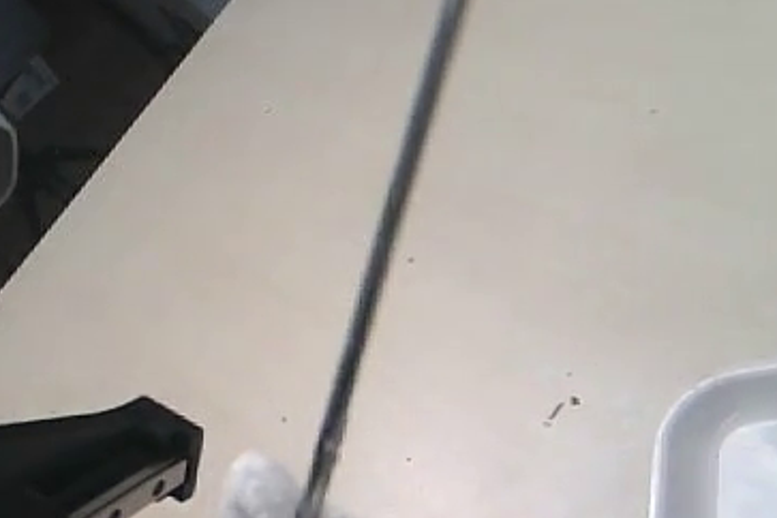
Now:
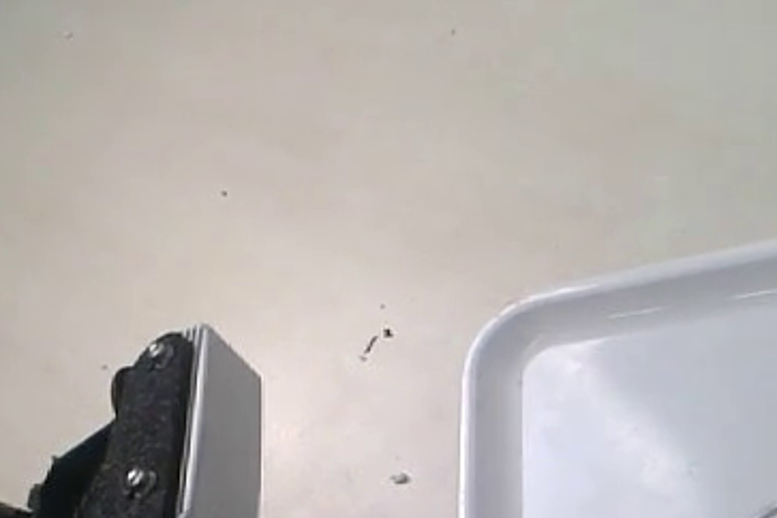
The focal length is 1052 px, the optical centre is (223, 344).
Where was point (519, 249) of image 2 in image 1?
[718, 325]
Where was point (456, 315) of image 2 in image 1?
[649, 387]
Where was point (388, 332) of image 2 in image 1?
[575, 400]
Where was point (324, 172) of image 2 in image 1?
[515, 243]
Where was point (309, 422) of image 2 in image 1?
[489, 484]
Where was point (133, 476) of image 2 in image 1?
moved
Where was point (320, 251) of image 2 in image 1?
[507, 319]
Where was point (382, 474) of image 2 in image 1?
out of view
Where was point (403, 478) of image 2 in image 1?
out of view
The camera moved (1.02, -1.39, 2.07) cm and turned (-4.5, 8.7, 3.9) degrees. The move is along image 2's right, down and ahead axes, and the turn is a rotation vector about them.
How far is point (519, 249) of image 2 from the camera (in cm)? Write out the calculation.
In image 1: (718, 325)
Lens distortion: small
Without the rotation = (718, 325) rotated by (4.5, -8.7, -3.9) degrees = (532, 219)
Parallax in y = 219 - 249 = -30 px
Pixels from centre = 219 - 344 = -125 px
Depth = (focal length · move down - pixels from centre · move ahead) / parallax = (1052 · (-1.39) - (-125) · 2.07) / (-30) = (-1462.28 - (-258.75)) / (-30) = -1203.53 / (-30) = 40.1 cm
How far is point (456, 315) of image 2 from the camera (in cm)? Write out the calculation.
In image 1: (649, 387)
Lens distortion: small
Without the rotation = (649, 387) rotated by (4.5, -8.7, -3.9) degrees = (472, 282)
Parallax in y = 282 - 315 = -33 px
Pixels from centre = 282 - 344 = -62 px
Depth = (focal length · move down - pixels from centre · move ahead) / parallax = (1052 · (-1.39) - (-62) · 2.07) / (-33) = (-1462.28 - (-128.34)) / (-33) = -1333.94 / (-33) = 40.4 cm
